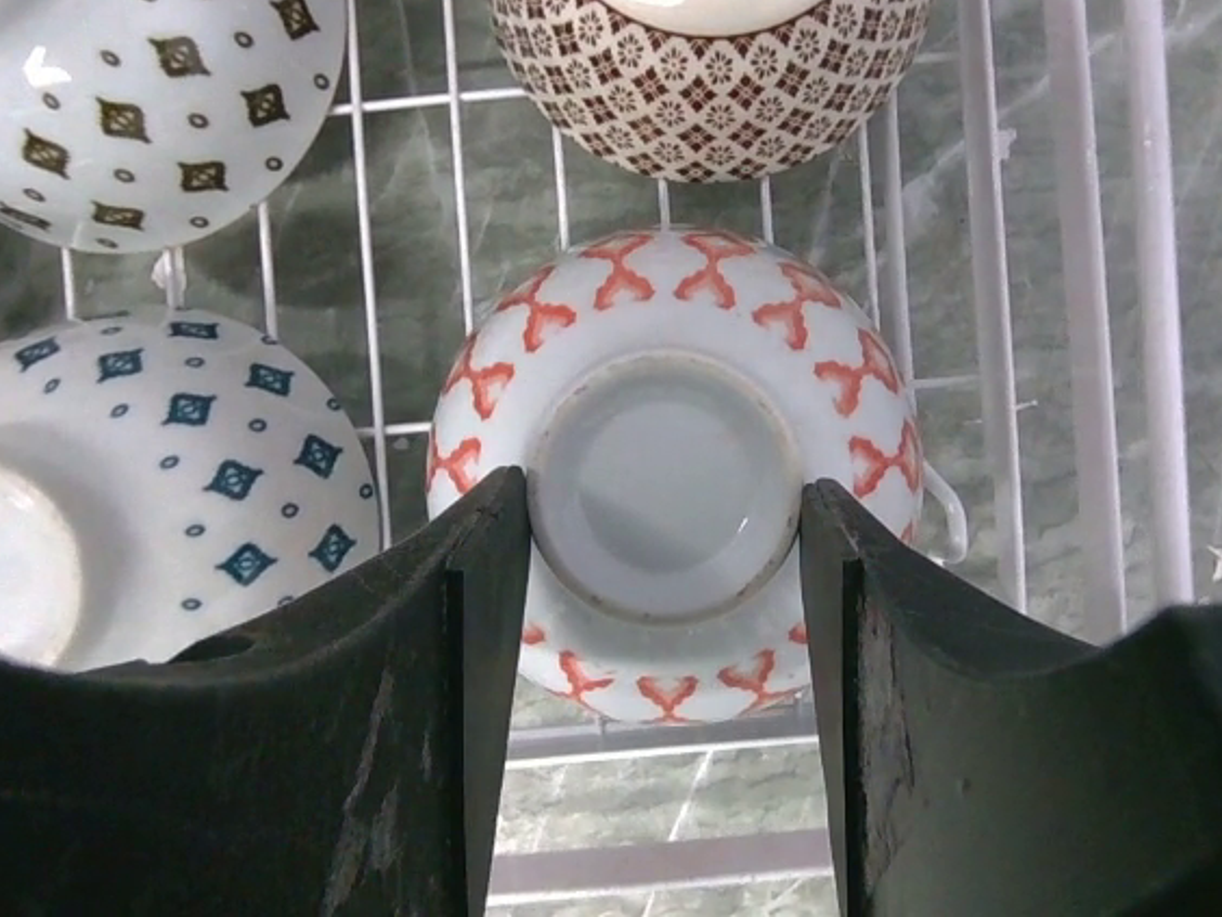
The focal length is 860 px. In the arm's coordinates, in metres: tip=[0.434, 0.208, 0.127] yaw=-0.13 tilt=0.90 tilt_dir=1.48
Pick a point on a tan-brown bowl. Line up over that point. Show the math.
Tan-brown bowl: pixel (711, 18)
Where the gripper would land: (689, 484)
Error right in the image ≈ 0.003 m
Error up in the image ≈ 0.091 m
Image right, in the arm's axes = (cos(yaw), sin(yaw)) = (cos(-0.13), sin(-0.13)) = (0.992, -0.130)
Image up, in the arm's axes = (-sin(yaw), cos(yaw)) = (0.130, 0.992)
Move = error right * image right + error up * image up = 0.003 * (0.992, -0.130) + 0.091 * (0.130, 0.992) = (0.015, 0.090) m
New position = tip + move = (0.434, 0.208) + (0.015, 0.090) = (0.449, 0.298) m
Length of the move = sqrt(0.015^2 + 0.090^2) = 0.091 m
Lined up already (within 0.02 m)? 0.091 >= 0.02, so no
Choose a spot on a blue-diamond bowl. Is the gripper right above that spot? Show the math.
Blue-diamond bowl: pixel (148, 484)
Where the gripper would land: (689, 484)
Error right in the image ≈ -0.111 m
Error up in the image ≈ -0.003 m
Image right, in the arm's axes = (cos(yaw), sin(yaw)) = (cos(-0.13), sin(-0.13)) = (0.992, -0.130)
Image up, in the arm's axes = (-sin(yaw), cos(yaw)) = (0.130, 0.992)
Move = error right * image right + error up * image up = -0.111 * (0.992, -0.130) + (-0.003) * (0.130, 0.992) = (-0.111, 0.011) m
New position = tip + move = (0.434, 0.208) + (-0.111, 0.011) = (0.323, 0.219) m
Length of the move = sqrt((-0.111)^2 + 0.011^2) = 0.112 m
Lined up (within 0.02 m)? 0.112 >= 0.02, so no
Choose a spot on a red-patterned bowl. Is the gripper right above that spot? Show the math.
Red-patterned bowl: pixel (668, 321)
Where the gripper would land: (689, 484)
Error right in the image ≈ -0.004 m
Error up in the image ≈ 0.030 m
Image right, in the arm's axes = (cos(yaw), sin(yaw)) = (cos(-0.13), sin(-0.13)) = (0.992, -0.130)
Image up, in the arm's axes = (-sin(yaw), cos(yaw)) = (0.130, 0.992)
Move = error right * image right + error up * image up = -0.004 * (0.992, -0.130) + 0.030 * (0.130, 0.992) = (0.000, 0.030) m
New position = tip + move = (0.434, 0.208) + (0.000, 0.030) = (0.434, 0.238) m
Length of the move = sqrt(0.000^2 + 0.030^2) = 0.030 m
Lined up (within 0.02 m)? 0.030 >= 0.02, so no
